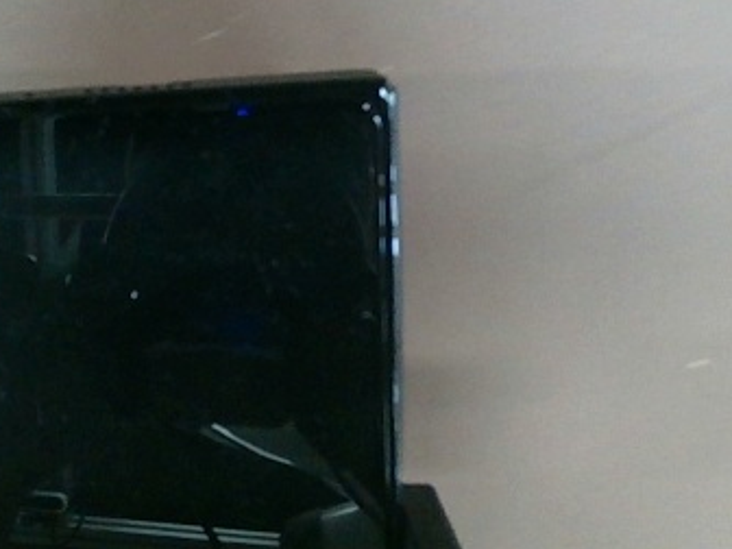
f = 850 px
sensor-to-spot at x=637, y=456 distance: 21.7 centimetres
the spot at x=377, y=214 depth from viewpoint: 11.8 centimetres
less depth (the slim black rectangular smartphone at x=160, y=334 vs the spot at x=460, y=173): The slim black rectangular smartphone at x=160, y=334
